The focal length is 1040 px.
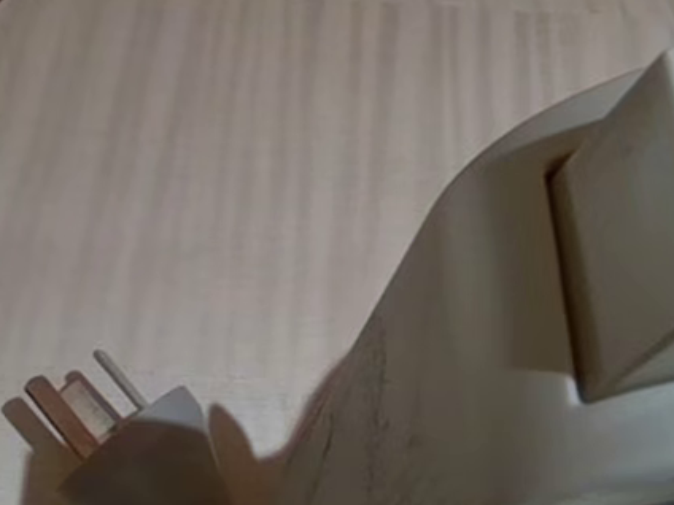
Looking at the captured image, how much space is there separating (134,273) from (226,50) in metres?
0.080

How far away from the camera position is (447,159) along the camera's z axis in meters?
0.300

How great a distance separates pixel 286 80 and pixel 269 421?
105 millimetres

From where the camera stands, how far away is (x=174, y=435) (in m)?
0.211

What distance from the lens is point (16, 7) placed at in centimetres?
29.2

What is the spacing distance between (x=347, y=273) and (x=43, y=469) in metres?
0.093

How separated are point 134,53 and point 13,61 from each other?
35mm

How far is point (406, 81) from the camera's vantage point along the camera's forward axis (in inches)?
12.29

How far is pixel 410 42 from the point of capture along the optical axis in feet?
1.052

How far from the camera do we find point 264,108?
0.294m

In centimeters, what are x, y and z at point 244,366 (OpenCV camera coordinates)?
(-2.3, 2.7, 25.2)

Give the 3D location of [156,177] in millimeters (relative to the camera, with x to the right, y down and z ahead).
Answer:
(-48, -20, 273)

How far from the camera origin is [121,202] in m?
0.267

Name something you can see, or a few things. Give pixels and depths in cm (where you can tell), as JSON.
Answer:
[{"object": "handle", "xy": [519, 373]}, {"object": "grey plug", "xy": [137, 469], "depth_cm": 20.7}]

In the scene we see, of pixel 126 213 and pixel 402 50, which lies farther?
pixel 402 50

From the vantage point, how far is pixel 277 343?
10.11 inches
